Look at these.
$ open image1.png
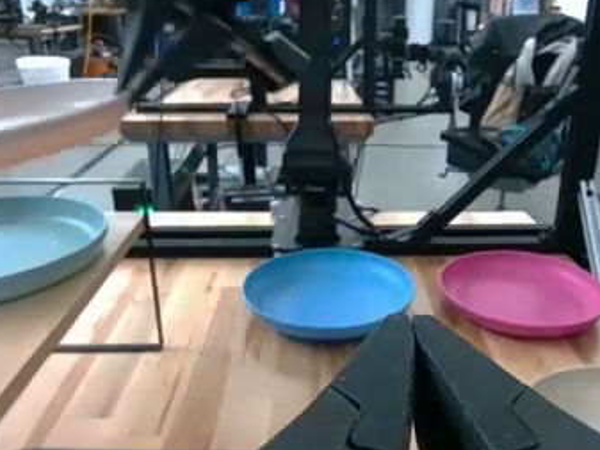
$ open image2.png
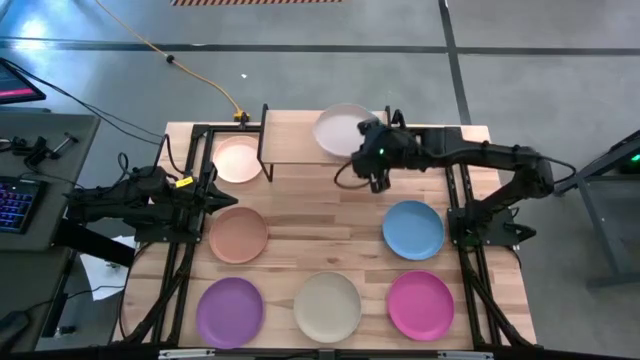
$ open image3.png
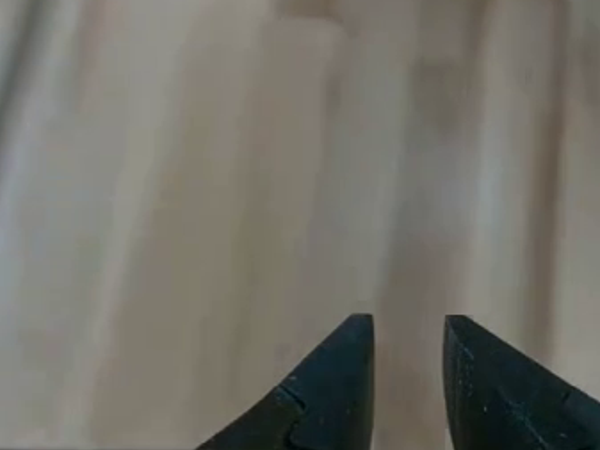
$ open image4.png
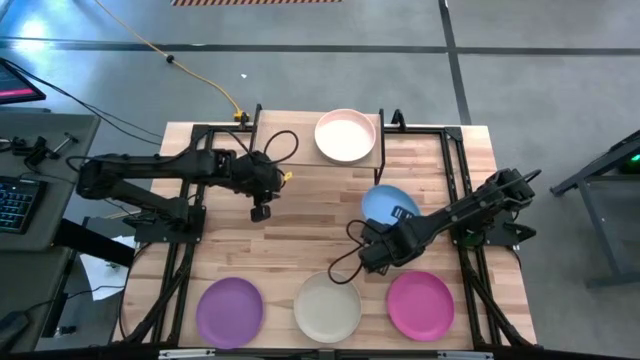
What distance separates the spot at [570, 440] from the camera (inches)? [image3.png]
2.4 inches
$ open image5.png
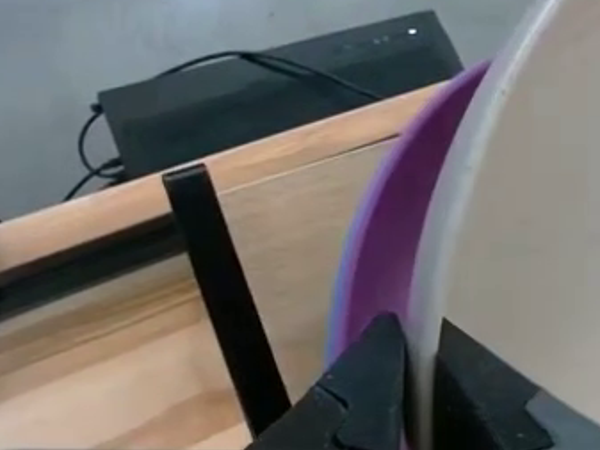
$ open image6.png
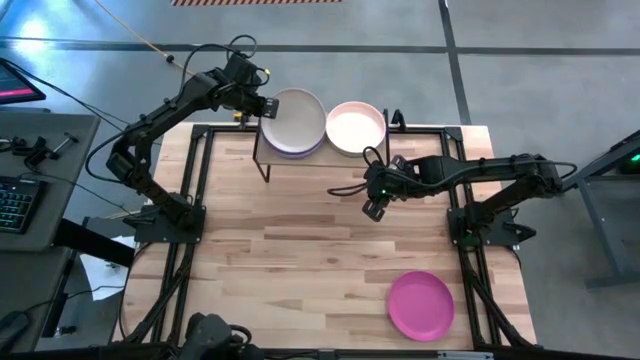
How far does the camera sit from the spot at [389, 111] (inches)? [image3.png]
12.3 inches
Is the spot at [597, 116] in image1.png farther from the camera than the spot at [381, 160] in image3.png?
Yep
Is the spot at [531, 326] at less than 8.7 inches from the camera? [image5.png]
Yep
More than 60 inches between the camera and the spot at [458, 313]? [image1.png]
Nope
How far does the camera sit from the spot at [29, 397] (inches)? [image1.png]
21.3 inches
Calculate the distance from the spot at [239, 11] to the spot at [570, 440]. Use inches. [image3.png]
12.6 inches
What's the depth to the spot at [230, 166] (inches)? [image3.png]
12.4 inches
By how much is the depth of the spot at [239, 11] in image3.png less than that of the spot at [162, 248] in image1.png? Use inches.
19.2 inches
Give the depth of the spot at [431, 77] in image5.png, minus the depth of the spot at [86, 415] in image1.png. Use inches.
10.2 inches
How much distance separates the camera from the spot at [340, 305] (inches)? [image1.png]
26.1 inches
